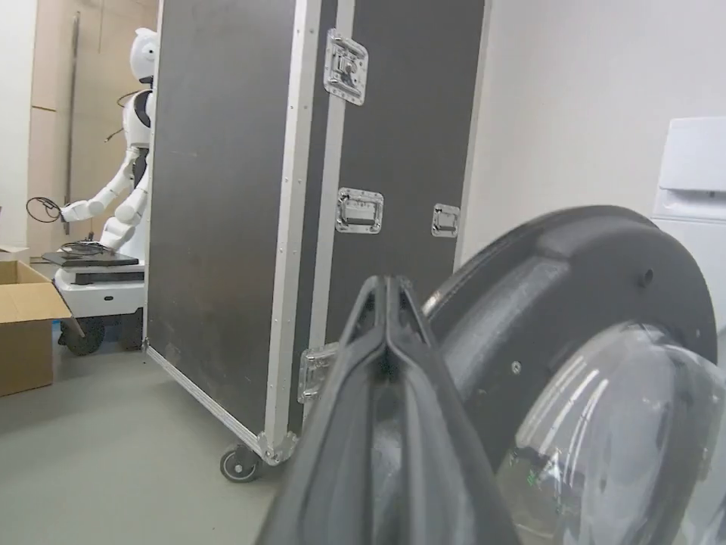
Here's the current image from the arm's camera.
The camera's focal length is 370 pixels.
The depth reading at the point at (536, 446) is 23.3 cm.
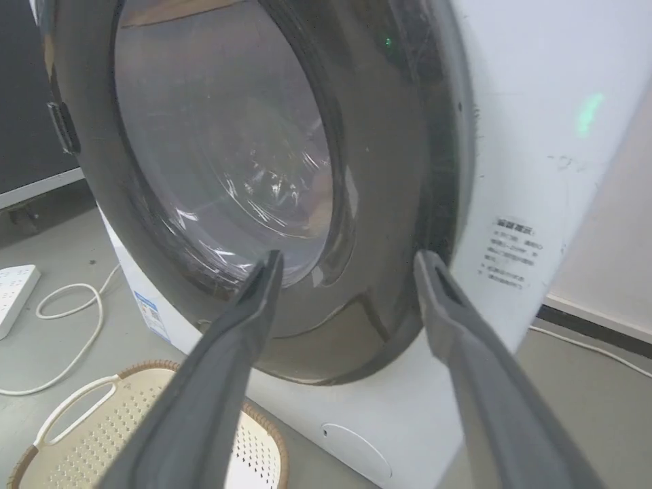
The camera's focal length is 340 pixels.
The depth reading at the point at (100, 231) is 107.2 cm.
